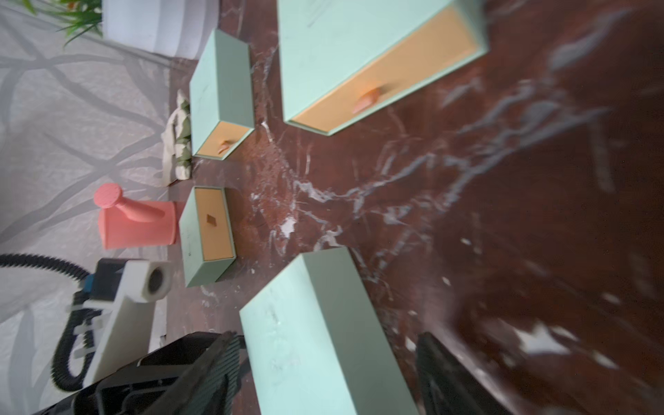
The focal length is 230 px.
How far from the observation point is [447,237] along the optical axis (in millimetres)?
104

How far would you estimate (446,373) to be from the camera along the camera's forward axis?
7.2 centimetres

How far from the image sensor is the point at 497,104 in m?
0.091

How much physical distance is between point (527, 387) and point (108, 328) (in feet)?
0.829

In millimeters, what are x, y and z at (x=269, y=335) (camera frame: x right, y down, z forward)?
(-34, 73, 145)

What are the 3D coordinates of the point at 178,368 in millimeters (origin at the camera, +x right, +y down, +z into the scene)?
(-101, 104, 162)

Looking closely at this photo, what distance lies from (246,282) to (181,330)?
34.1 cm

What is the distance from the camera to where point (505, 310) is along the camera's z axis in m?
0.088

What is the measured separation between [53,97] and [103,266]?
0.605 m

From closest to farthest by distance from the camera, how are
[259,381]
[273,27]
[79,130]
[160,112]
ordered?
[259,381]
[273,27]
[79,130]
[160,112]

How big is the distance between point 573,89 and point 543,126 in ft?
0.039

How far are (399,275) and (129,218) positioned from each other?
1.763ft

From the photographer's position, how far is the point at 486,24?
0.094m

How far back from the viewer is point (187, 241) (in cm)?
29.9

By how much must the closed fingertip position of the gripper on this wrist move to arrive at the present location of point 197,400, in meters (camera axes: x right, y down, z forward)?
(-0.037, 0.001, -0.028)

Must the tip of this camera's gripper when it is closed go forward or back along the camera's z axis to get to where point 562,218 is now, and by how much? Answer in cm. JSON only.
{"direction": "back", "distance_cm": 1.8}

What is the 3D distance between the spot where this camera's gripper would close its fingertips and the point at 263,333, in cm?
7.2

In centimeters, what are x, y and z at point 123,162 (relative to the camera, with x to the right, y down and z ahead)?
(-51.7, -11.2, 60.1)

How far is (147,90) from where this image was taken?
623 millimetres

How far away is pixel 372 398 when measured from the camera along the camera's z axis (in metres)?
0.102

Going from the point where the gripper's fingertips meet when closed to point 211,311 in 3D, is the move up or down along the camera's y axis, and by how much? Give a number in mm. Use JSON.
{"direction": "down", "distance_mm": 88}

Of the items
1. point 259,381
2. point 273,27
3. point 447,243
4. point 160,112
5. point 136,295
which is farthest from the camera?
point 160,112

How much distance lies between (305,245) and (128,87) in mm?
719

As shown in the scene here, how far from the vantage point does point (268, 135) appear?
22.1 centimetres

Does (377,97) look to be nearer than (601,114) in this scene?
No

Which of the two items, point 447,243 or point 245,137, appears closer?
point 447,243
